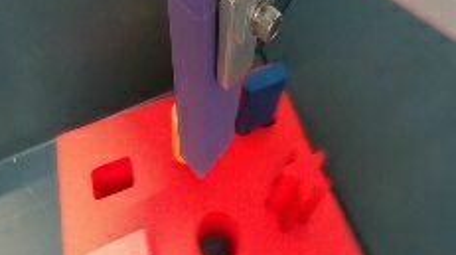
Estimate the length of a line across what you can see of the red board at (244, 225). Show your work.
Actual span: about 23.8 cm
Edge pixels: (64, 236), (344, 219)
Apparent span = sqrt((344 - 64)^2 + (236 - 219)^2) = 281 px
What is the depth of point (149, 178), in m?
0.277
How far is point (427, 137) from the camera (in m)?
0.276
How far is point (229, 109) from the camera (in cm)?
18.5
